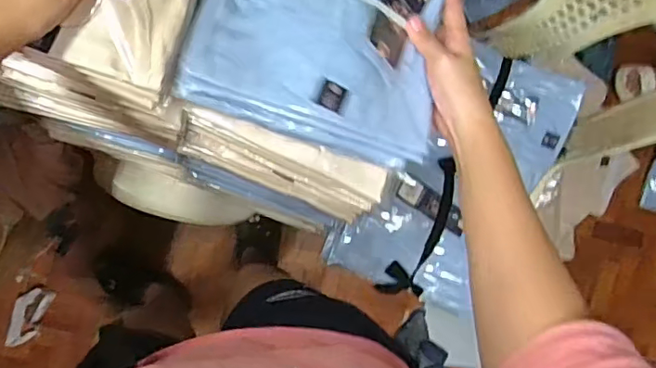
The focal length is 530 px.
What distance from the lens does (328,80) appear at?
16.53 inches

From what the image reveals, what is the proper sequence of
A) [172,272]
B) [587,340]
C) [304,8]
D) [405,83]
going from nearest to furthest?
1. [587,340]
2. [304,8]
3. [405,83]
4. [172,272]

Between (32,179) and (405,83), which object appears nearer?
(405,83)

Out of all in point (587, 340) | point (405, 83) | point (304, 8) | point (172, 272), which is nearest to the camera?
point (587, 340)

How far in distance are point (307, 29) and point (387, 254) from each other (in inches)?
19.69

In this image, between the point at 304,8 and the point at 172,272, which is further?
the point at 172,272

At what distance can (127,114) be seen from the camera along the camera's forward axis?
19.99 inches

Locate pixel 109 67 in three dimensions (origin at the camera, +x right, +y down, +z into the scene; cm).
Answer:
(-17.2, -9.2, 39.9)

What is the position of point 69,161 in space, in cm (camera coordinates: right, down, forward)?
(-41.3, -3.7, 81.9)

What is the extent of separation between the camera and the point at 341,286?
1.383 metres

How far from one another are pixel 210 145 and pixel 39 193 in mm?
403

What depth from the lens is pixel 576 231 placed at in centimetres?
143.2

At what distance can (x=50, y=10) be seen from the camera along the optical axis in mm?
358

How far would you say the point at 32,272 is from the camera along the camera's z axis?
125.6cm

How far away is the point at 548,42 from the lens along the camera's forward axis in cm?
71.6

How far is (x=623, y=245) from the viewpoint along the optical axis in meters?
1.445

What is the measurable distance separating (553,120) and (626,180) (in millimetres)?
693

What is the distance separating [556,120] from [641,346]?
3.106ft

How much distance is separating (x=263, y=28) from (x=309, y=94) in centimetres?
6.5

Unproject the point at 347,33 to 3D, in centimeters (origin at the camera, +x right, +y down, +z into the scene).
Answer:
(1.5, -12.4, 42.6)

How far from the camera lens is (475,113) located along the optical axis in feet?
1.440

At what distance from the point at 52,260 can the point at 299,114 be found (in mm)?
1082

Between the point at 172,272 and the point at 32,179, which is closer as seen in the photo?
the point at 32,179
